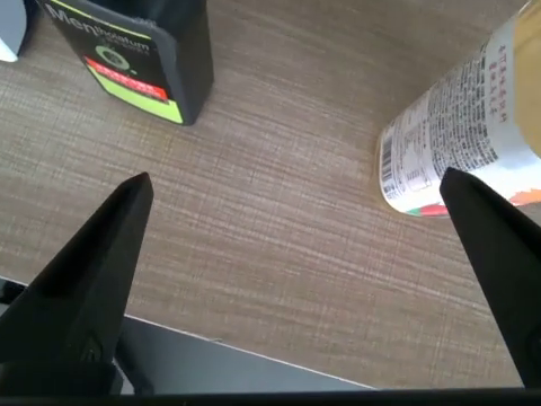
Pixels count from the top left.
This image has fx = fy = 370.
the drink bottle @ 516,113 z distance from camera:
0.118m
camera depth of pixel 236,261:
0.225m
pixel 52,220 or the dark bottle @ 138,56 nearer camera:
the dark bottle @ 138,56
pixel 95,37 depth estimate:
0.157m
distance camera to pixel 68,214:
0.216m
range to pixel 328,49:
0.260m
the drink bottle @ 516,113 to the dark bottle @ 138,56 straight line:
0.150m
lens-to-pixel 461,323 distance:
0.237m
